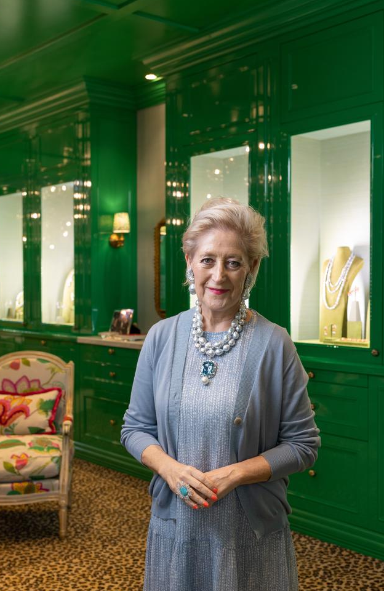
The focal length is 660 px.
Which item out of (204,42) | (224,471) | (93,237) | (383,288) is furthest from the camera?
(93,237)

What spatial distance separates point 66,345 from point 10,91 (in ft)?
7.32

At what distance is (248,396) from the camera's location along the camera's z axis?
5.07 feet

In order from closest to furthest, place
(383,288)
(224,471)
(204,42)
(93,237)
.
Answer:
1. (224,471)
2. (383,288)
3. (204,42)
4. (93,237)

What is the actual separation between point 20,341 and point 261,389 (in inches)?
198

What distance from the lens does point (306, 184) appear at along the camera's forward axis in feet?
12.6

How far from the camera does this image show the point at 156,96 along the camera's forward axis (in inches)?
210

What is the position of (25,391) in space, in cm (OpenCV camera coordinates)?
(-108, 62, 430)

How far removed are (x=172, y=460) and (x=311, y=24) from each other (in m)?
2.84

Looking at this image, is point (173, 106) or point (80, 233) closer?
point (173, 106)

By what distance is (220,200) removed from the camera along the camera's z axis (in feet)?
5.37

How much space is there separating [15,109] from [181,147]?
2.39m

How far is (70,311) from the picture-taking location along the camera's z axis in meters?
5.77

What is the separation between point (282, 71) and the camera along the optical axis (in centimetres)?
376

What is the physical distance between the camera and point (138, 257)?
5.66 metres

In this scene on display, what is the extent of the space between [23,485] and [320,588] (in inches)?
65.9

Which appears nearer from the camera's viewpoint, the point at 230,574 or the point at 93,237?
the point at 230,574

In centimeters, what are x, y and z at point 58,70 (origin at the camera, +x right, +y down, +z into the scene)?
(-102, -172, 508)

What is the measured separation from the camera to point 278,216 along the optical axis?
151 inches

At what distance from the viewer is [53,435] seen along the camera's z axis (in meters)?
4.11

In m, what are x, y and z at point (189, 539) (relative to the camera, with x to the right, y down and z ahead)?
(-0.01, 0.58, 1.57)

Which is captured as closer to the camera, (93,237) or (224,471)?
(224,471)

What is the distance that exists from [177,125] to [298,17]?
1172 millimetres
